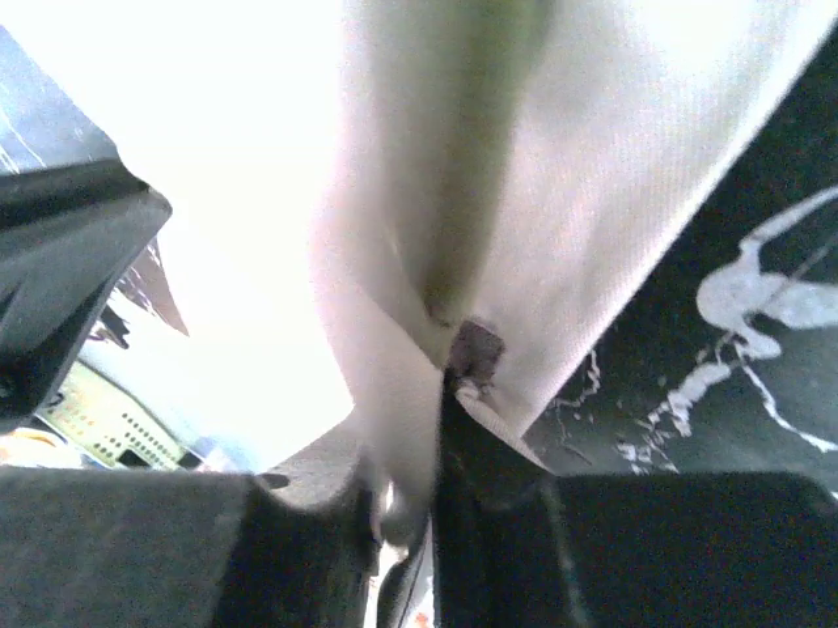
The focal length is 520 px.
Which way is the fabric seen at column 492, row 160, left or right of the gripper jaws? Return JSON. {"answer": "right"}
